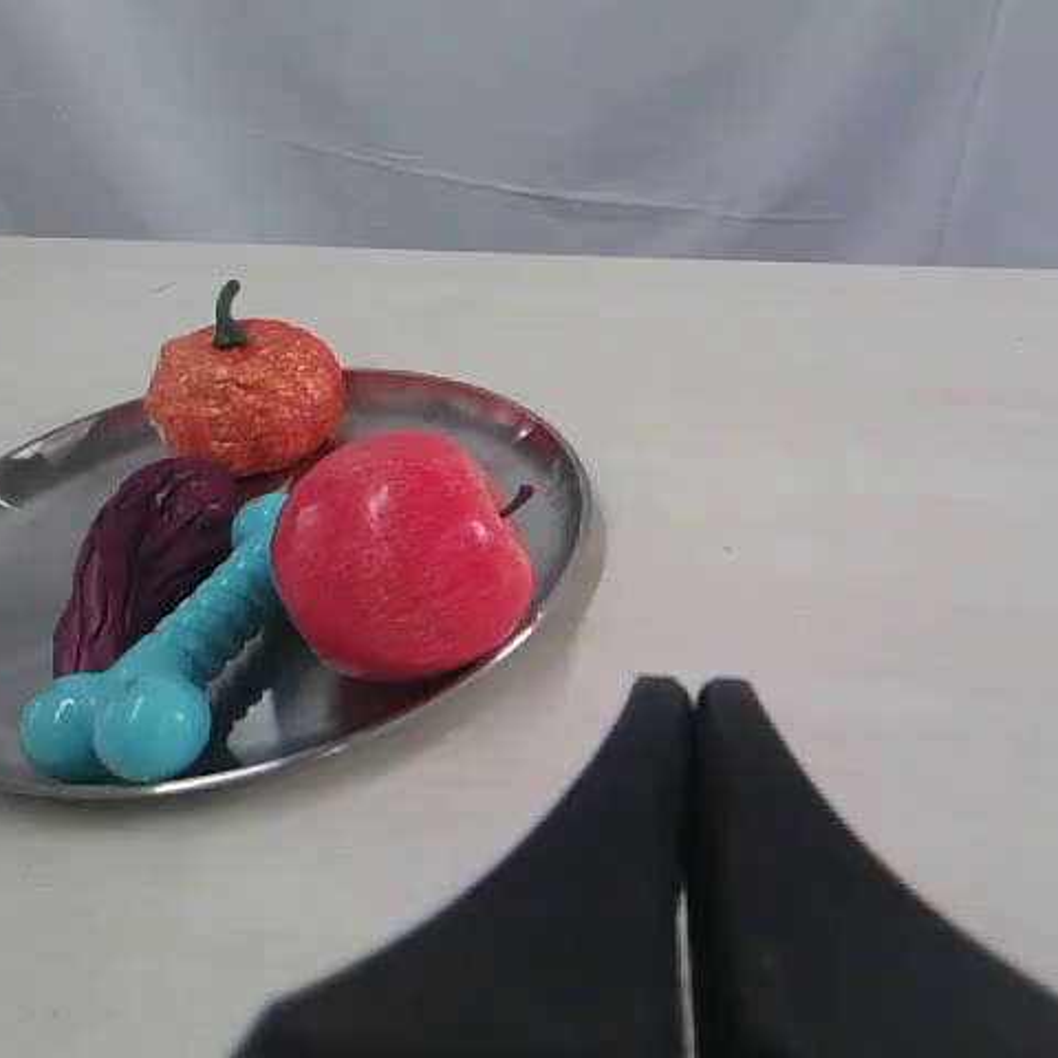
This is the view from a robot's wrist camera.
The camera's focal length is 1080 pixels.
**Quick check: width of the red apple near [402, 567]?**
Roughly 2.9 inches.

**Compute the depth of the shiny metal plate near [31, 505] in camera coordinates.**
Roughly 17.9 inches.

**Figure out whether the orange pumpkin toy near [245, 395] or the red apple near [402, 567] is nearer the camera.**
The red apple.

